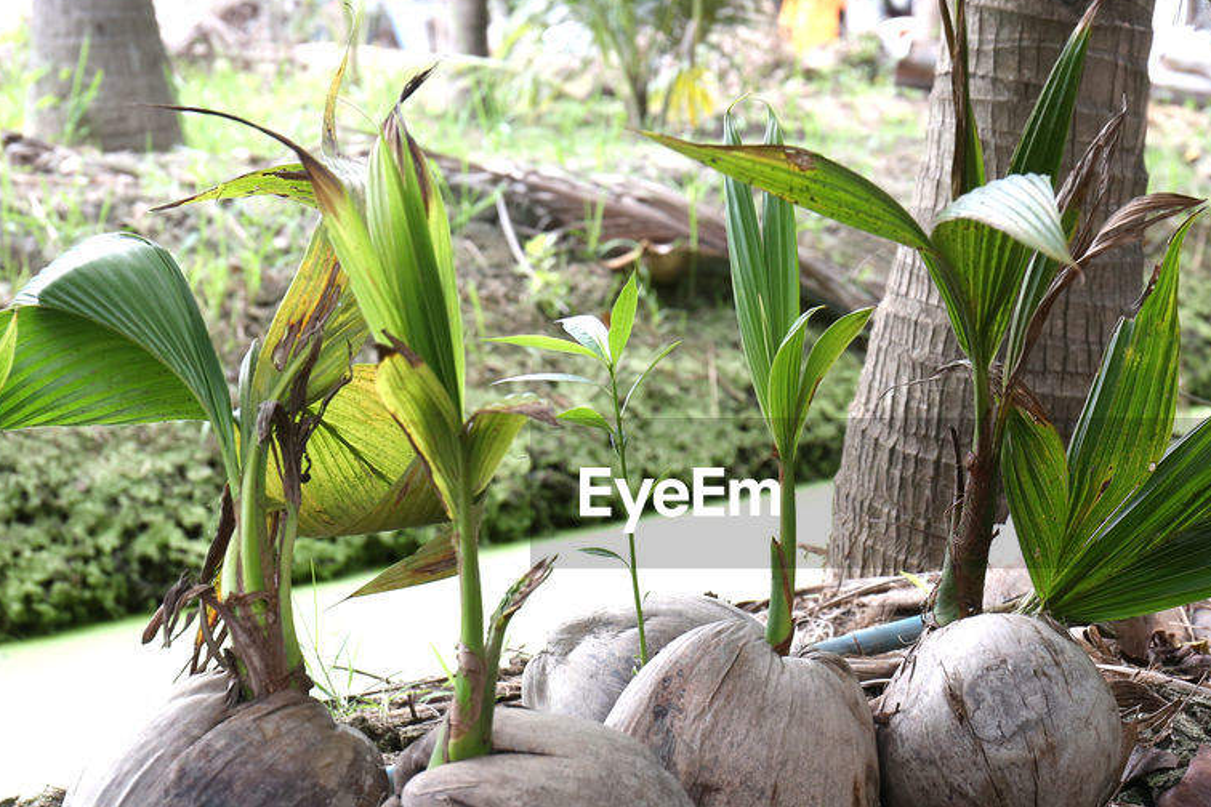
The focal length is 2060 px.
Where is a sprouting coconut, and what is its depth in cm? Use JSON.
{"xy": [1088, 485], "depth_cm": 161.9}
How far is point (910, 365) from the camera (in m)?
2.356
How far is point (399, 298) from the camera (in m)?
1.317
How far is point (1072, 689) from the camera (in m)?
1.468
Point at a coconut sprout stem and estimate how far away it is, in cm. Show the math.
Location: (471, 650)
Edges: (466, 758), (473, 498)
Span in the image = √((473 - 466)² + (758 - 498)²) = 260 px
Physical span ≈ 16.9 cm
Depth = focal length × physical span / span in the image = 2060 × 16.9 / 260 = 133.9 cm
